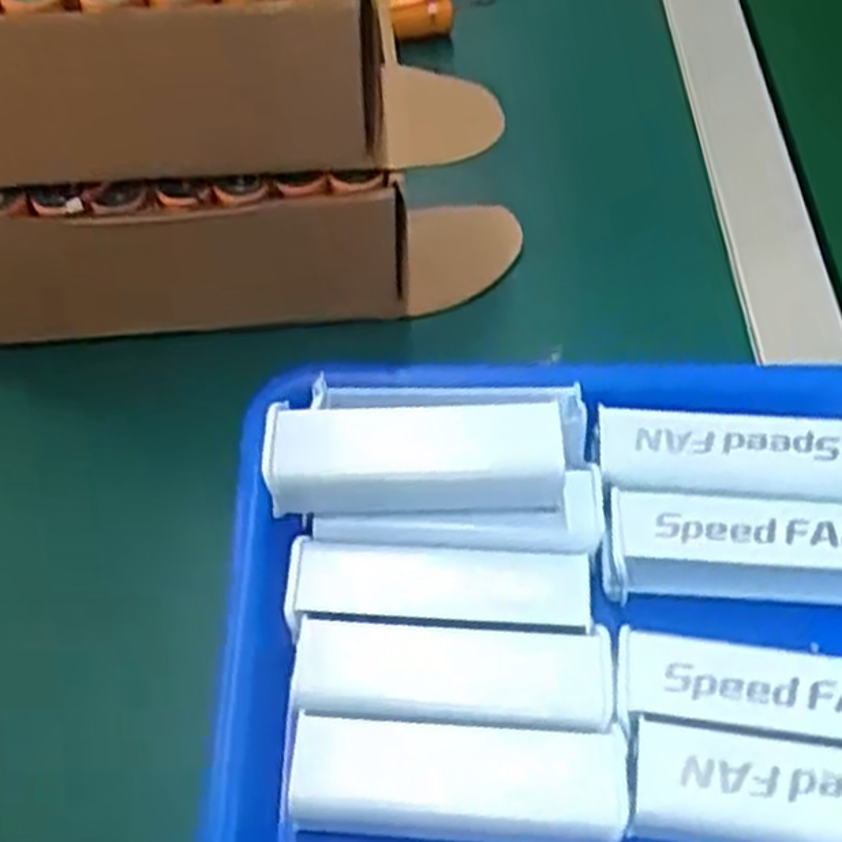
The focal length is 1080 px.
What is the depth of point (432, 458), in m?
0.358
